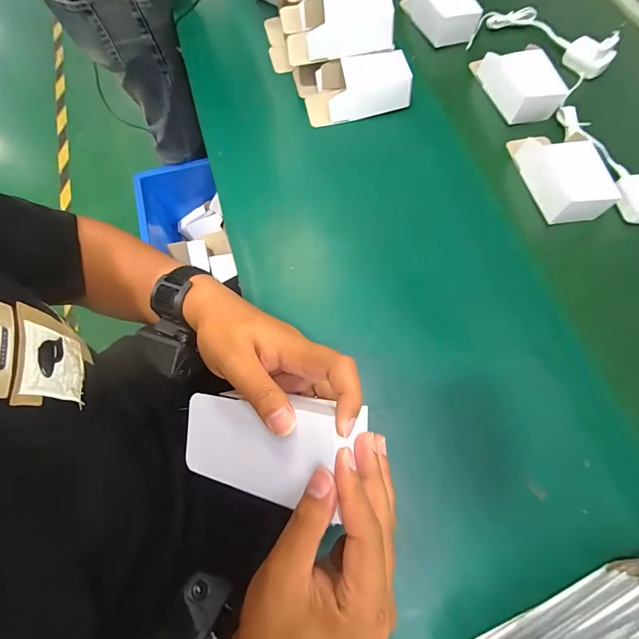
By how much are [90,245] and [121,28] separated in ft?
1.799

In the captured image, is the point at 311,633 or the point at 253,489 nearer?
the point at 311,633

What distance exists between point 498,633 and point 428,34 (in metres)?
0.778

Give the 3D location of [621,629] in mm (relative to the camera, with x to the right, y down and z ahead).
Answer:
(206, 211, 236)

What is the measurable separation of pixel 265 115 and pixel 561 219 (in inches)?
17.43

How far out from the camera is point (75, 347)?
28.9cm

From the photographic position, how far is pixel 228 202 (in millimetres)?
541

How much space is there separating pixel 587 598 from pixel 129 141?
246.3 cm

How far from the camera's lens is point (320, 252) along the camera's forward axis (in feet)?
1.820

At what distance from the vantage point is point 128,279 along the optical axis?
347 mm

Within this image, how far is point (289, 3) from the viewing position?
1.796 feet

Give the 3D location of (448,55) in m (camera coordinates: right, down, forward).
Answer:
(0.214, -0.438, 0.575)

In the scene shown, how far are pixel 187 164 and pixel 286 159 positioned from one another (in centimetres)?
60.1

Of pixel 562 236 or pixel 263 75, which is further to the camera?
pixel 263 75

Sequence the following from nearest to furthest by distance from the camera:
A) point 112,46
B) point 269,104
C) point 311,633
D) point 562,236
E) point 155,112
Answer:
point 311,633, point 562,236, point 269,104, point 112,46, point 155,112

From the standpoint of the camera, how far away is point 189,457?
0.933ft

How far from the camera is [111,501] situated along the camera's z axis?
11.62 inches

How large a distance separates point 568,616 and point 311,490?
0.806 ft

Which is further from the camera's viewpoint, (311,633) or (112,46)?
(112,46)

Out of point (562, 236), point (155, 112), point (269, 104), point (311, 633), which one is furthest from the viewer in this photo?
point (155, 112)

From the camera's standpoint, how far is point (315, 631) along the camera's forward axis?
0.578ft

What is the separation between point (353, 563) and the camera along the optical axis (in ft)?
0.602

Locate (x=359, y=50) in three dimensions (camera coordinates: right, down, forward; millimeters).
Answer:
(57, -383, 492)
